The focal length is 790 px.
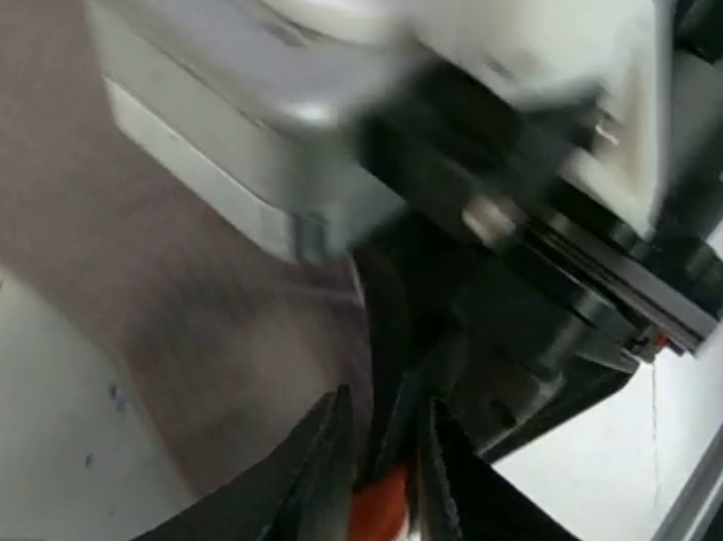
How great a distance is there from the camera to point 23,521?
0.569 ft

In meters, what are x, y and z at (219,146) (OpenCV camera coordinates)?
(-0.016, -0.014, 0.089)

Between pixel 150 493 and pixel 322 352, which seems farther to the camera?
pixel 322 352

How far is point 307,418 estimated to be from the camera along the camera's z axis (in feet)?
0.426

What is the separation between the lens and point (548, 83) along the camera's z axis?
0.086 m

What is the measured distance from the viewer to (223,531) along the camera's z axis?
8.3 centimetres

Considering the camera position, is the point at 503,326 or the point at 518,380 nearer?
the point at 503,326

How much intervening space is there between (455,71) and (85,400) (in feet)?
0.451

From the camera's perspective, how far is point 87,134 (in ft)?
0.652

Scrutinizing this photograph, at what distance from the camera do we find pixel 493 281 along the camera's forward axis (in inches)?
5.10

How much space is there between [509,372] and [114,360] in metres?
0.097

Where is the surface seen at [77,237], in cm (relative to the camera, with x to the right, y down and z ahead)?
(-6.7, -0.8, 19.3)

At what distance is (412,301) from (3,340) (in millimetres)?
91

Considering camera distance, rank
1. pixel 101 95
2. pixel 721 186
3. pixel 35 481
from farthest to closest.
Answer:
pixel 101 95 → pixel 35 481 → pixel 721 186

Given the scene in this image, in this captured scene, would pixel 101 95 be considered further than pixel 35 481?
Yes

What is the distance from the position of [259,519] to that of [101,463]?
0.372 ft

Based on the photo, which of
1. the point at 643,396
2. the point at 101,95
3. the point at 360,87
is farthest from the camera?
the point at 643,396

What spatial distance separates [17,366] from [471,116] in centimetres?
13.5

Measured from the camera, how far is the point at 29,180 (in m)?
0.188

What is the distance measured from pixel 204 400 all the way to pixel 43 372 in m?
0.041

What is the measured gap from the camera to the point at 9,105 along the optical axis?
188 millimetres

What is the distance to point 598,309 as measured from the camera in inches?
4.84

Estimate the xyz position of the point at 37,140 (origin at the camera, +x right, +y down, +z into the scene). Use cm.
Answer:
(-7.5, -3.0, 19.0)
